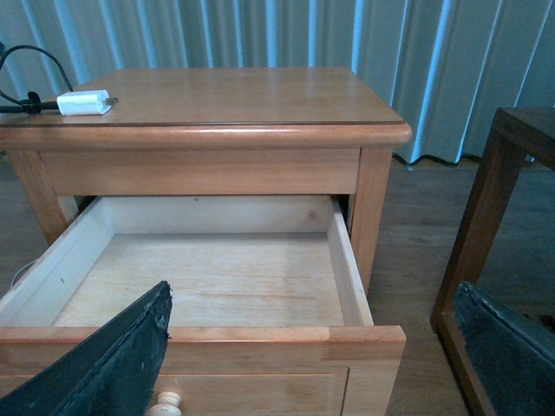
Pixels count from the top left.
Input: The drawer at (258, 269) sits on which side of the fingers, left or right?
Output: Left, judging by the image.
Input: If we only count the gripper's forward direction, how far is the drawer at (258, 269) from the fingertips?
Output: 29.4 centimetres from the fingertips.
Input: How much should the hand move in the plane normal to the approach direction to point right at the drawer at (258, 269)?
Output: Shift 3.5 centimetres left and 23.4 centimetres down.
